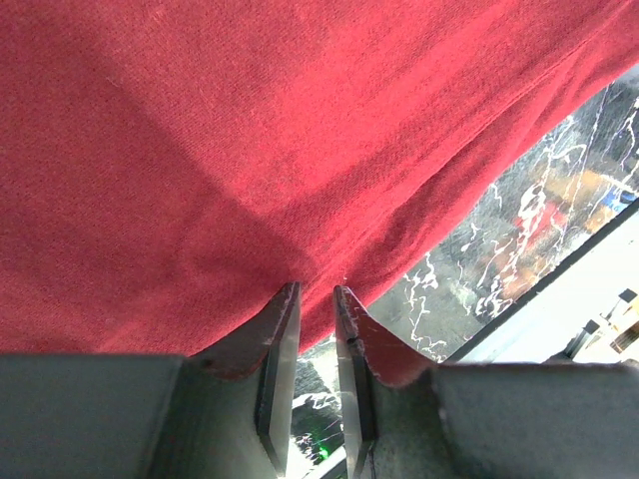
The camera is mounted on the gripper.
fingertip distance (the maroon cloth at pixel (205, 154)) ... 67 millimetres
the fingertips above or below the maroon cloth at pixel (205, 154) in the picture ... below
